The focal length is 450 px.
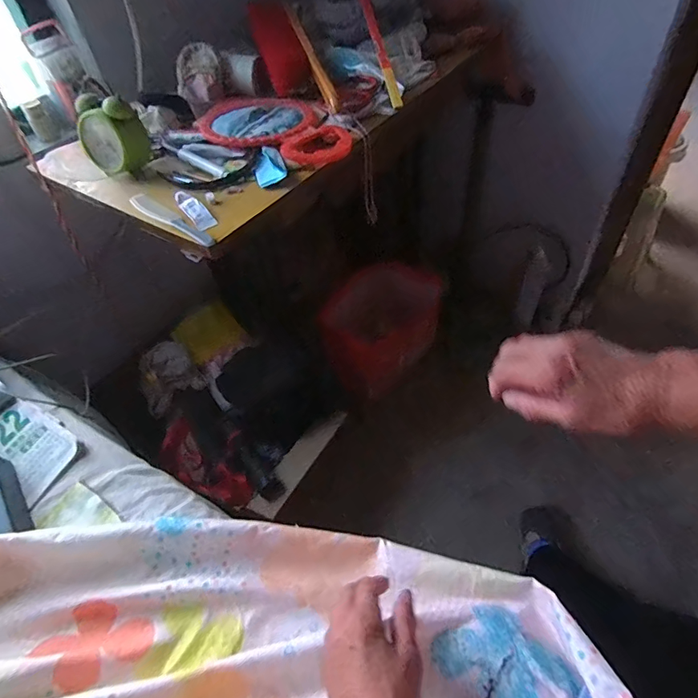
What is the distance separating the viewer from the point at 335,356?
1082 millimetres

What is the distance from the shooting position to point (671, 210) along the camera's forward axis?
164.0cm

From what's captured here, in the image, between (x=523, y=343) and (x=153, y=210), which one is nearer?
(x=523, y=343)

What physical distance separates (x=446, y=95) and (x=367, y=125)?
0.455 meters

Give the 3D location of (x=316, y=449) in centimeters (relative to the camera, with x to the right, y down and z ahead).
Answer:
(-7.0, 21.6, 96.1)

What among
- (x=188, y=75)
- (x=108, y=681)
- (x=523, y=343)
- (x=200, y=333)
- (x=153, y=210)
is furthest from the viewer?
(x=200, y=333)

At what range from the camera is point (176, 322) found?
39.36 inches

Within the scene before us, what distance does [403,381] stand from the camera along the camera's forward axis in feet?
3.569

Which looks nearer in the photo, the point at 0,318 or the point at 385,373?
the point at 0,318

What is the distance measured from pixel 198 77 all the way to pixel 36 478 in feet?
2.174

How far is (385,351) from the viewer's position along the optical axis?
3.617ft

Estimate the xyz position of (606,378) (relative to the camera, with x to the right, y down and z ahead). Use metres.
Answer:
(0.189, 0.022, 0.329)

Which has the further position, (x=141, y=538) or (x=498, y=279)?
(x=498, y=279)

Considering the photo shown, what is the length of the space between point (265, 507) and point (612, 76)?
1.122m

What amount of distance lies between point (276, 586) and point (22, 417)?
1.412 feet

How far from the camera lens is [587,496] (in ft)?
3.254

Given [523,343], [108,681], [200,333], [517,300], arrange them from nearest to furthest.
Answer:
[523,343]
[108,681]
[200,333]
[517,300]

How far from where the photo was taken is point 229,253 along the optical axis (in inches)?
39.79

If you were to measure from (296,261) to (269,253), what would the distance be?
0.065 meters

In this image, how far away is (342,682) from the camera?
33.7 centimetres

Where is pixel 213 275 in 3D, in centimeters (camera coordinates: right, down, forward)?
(-30.1, -16.3, 99.6)

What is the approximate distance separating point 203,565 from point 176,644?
0.076 metres

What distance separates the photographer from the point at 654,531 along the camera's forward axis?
3.125ft
